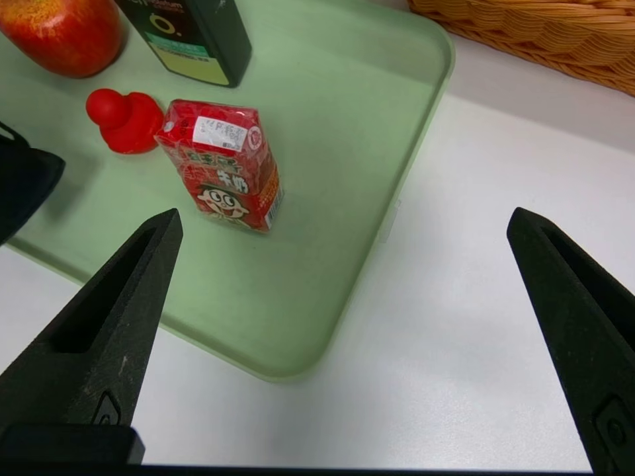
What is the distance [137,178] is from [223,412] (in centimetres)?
17.3

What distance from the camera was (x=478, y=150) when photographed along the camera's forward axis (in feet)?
0.954

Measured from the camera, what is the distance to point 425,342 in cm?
26.5

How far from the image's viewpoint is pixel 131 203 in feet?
0.993

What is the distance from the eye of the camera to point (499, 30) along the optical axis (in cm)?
28.4

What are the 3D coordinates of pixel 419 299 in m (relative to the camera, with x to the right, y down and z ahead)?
(0.064, 0.039, 0.272)

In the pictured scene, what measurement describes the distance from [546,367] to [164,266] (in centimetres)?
24.0

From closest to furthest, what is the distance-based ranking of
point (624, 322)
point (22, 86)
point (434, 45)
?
point (624, 322) → point (434, 45) → point (22, 86)

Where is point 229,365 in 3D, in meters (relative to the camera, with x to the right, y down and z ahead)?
(-0.056, 0.082, 0.273)

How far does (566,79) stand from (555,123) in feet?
0.116

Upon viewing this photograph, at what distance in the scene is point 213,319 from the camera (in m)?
0.278

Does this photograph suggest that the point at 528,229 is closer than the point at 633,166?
Yes

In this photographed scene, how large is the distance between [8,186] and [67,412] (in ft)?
0.759

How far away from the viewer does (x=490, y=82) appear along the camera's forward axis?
11.86 inches

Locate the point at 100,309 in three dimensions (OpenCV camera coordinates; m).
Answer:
(-0.043, 0.014, 0.083)

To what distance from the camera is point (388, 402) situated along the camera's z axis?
0.259 m

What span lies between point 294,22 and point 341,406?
0.905 feet

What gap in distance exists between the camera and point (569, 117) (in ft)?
0.953

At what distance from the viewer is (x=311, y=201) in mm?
291

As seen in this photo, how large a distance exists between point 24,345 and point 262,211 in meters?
0.195

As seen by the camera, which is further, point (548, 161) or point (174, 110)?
point (548, 161)

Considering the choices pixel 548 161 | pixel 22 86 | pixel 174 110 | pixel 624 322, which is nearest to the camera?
pixel 624 322

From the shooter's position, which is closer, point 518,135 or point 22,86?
point 518,135
